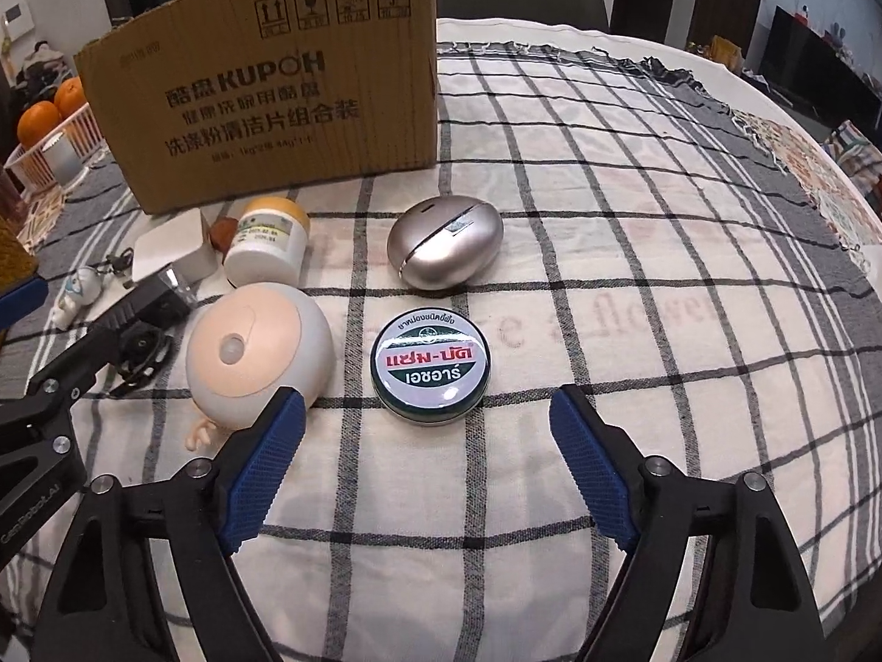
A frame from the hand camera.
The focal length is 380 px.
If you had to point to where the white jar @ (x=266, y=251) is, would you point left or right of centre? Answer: left
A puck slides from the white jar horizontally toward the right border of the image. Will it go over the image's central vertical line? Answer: yes
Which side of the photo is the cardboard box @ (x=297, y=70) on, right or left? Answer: left
